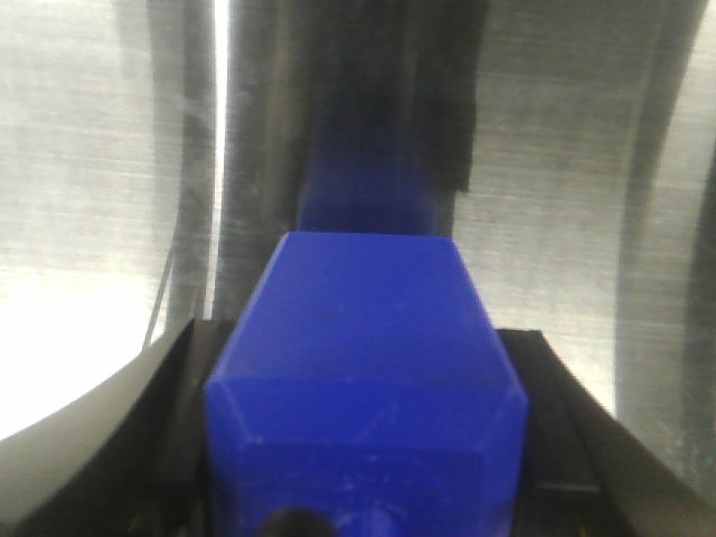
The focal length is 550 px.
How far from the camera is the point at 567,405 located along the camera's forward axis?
86mm

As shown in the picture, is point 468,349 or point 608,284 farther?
point 608,284

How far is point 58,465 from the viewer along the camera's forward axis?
6.4 centimetres

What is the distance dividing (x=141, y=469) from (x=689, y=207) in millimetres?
144

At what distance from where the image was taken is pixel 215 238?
0.499ft

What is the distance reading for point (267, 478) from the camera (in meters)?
0.073

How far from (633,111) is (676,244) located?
39mm

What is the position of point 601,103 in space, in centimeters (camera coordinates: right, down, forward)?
(6.4, -3.5, 13.9)

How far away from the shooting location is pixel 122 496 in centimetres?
6.8

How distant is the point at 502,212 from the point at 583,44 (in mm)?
45

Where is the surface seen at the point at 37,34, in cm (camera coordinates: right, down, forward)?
(-7.5, -5.1, 13.7)

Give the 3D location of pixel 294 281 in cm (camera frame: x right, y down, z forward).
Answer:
(-0.9, 0.7, 10.4)

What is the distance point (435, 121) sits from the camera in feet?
0.463

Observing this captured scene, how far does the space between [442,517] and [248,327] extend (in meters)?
0.039

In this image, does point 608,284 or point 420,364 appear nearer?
point 420,364

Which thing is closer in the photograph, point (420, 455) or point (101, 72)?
point (420, 455)

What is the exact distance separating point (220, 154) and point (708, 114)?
0.124m

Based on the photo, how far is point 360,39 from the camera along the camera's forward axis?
13.5 cm

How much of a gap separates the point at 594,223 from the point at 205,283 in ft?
0.353

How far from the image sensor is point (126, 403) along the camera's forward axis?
3.10 inches

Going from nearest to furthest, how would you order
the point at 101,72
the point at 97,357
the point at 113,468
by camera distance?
the point at 113,468, the point at 101,72, the point at 97,357

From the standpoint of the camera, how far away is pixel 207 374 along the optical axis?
93 millimetres

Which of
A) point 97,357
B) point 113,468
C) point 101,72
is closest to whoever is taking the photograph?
point 113,468
